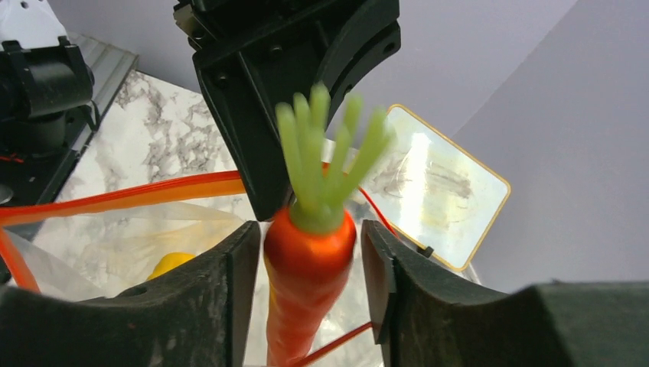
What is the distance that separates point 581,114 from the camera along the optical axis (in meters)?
0.60

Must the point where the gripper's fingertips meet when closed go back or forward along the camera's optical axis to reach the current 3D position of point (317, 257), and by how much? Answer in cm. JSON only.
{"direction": "back", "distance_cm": 2.6}

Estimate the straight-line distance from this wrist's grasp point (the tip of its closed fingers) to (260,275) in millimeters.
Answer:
333

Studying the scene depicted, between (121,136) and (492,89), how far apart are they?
0.78 meters

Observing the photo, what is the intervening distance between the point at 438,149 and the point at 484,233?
0.616ft

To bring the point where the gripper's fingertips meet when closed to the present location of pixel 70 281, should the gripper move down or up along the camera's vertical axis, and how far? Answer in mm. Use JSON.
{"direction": "down", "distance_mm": 82}

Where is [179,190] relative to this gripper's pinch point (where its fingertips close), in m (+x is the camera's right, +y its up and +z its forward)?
(-0.067, 0.016, 0.016)

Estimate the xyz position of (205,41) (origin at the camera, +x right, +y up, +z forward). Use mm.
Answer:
(-57, 67, 154)

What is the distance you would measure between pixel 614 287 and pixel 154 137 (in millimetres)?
583

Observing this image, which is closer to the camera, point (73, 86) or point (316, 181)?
point (316, 181)

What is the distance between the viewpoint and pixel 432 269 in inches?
3.46

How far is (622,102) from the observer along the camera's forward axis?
550mm

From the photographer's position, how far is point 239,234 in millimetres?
122

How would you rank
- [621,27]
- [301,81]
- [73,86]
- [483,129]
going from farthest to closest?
1. [483,129]
2. [621,27]
3. [73,86]
4. [301,81]

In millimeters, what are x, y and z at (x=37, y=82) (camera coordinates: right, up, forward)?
(-287, 102, 324)

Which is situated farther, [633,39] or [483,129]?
[483,129]

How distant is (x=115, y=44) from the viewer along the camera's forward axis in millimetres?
613

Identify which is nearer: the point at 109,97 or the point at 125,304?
the point at 125,304

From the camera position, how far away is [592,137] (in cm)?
57.7

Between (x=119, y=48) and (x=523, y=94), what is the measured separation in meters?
0.83

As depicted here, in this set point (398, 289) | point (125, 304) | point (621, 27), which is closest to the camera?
point (125, 304)

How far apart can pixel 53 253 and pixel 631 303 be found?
0.46 meters

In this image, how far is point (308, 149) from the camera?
119 millimetres

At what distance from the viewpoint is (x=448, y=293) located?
68 mm

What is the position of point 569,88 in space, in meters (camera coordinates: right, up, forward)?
(0.469, 0.189, 0.635)

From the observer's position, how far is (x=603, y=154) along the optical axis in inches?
21.93

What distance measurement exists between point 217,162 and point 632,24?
29.32 inches
